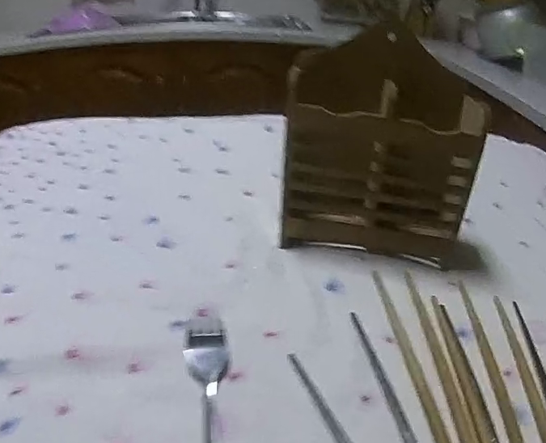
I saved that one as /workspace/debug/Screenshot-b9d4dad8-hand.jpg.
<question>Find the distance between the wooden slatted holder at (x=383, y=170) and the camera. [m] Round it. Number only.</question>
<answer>0.36</answer>
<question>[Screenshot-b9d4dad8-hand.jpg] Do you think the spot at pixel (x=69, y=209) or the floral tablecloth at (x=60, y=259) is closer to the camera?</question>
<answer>floral tablecloth at (x=60, y=259)</answer>
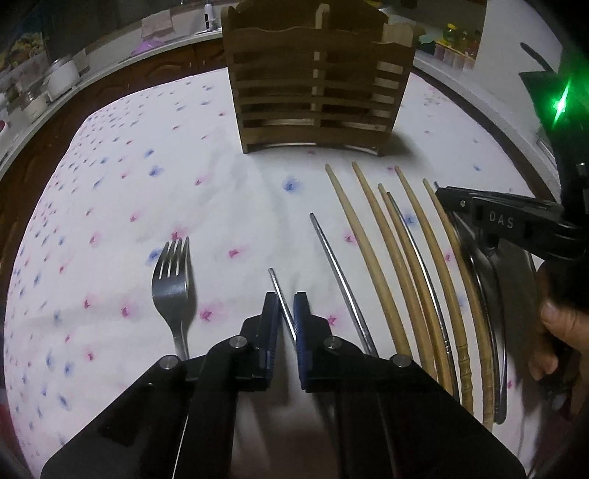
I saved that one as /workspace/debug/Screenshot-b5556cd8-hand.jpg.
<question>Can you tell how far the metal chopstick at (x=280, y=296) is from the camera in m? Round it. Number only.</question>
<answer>0.13</answer>
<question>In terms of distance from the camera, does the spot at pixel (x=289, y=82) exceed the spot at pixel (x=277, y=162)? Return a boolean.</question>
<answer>false</answer>
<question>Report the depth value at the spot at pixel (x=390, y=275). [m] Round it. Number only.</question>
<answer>0.13</answer>
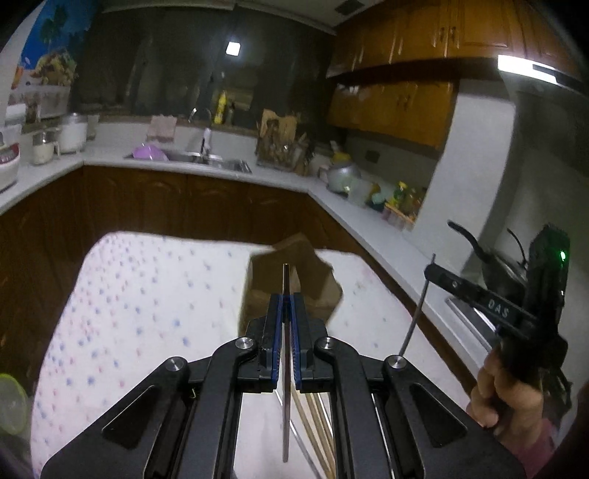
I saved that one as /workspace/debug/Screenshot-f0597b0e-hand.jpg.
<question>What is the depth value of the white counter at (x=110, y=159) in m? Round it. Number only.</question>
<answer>0.98</answer>
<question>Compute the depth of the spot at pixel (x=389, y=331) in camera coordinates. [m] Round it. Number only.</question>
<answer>0.47</answer>
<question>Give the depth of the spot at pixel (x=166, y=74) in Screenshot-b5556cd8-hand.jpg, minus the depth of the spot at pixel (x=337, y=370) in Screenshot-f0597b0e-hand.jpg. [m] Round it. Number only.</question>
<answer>0.72</answer>
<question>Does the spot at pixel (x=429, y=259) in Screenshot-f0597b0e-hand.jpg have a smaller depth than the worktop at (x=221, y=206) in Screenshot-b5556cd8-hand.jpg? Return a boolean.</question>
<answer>false</answer>
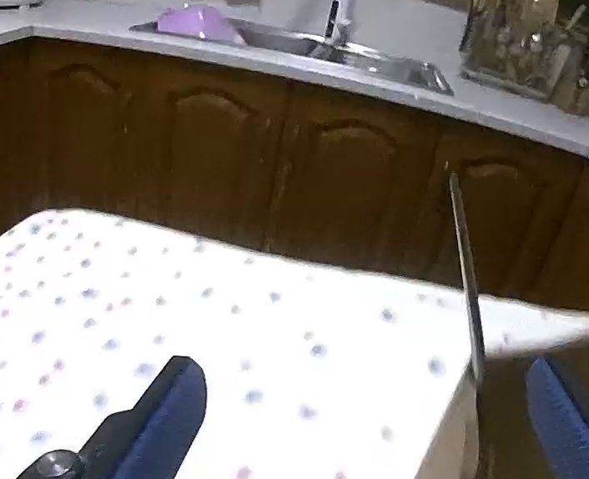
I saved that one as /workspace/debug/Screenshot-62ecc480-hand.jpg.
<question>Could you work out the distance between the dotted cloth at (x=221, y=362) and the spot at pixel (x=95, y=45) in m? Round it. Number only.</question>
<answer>1.03</answer>
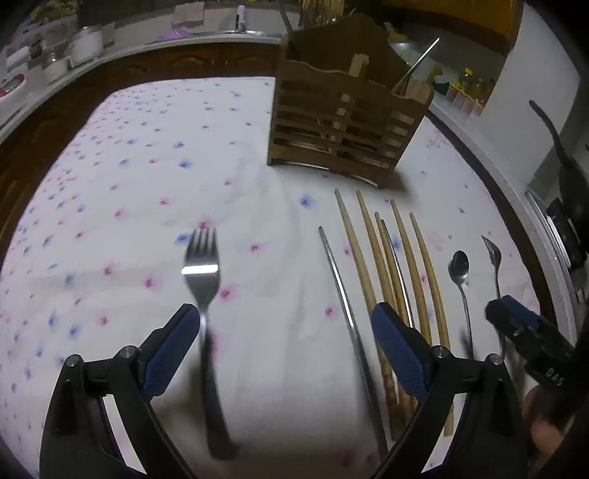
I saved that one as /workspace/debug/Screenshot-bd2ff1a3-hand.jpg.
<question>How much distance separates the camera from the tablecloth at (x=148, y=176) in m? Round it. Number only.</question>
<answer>0.20</answer>
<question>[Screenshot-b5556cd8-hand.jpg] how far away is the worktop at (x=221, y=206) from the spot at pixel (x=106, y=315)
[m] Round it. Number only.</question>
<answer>0.12</answer>
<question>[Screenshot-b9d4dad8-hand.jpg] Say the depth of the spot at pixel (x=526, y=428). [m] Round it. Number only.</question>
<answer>0.25</answer>
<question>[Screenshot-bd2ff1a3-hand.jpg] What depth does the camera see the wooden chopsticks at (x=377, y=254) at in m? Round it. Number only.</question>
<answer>0.19</answer>
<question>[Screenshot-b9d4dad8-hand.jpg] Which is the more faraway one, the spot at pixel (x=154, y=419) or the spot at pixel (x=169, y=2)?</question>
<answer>spot at pixel (x=169, y=2)</answer>
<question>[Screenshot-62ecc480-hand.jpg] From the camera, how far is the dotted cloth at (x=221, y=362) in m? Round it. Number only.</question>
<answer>0.37</answer>
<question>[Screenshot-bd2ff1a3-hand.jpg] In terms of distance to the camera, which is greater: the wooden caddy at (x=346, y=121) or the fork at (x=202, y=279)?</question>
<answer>wooden caddy</answer>
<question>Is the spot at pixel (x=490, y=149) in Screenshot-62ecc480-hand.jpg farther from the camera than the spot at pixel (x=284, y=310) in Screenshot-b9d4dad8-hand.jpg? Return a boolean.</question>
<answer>true</answer>
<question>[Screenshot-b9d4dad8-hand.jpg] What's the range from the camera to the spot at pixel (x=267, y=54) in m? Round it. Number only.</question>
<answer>1.31</answer>
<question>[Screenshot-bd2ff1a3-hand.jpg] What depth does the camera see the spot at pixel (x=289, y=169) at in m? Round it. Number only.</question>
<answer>0.23</answer>
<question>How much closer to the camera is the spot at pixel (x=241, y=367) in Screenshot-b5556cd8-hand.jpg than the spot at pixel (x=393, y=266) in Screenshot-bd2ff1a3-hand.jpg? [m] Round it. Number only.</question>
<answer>0.12</answer>
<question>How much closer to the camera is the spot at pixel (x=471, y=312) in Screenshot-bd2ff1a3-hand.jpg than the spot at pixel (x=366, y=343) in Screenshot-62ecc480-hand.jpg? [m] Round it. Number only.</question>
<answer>0.23</answer>
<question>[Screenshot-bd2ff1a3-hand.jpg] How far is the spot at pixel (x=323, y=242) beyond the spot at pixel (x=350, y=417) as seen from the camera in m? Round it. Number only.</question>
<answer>0.07</answer>
